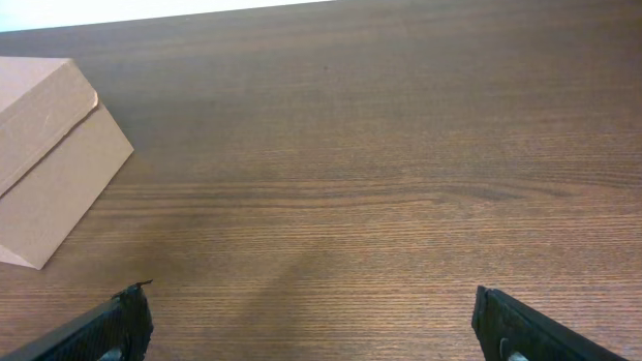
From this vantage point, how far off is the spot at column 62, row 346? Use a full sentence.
In this image, the depth of the spot at column 62, row 346 is roughly 62 mm.
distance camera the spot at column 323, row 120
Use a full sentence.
The camera is separated from the spot at column 323, row 120 by 343 mm.
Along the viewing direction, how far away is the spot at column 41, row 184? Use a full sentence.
From the lens, the spot at column 41, row 184 is about 242 mm away.
